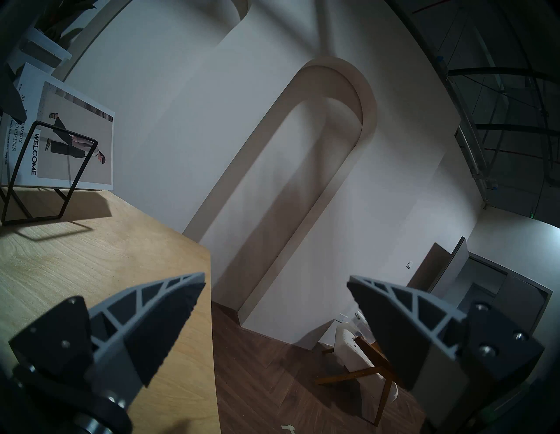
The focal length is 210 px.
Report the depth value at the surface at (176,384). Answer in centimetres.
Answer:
20.0
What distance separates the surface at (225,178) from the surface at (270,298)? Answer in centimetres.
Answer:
101.6
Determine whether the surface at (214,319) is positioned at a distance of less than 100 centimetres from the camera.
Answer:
No
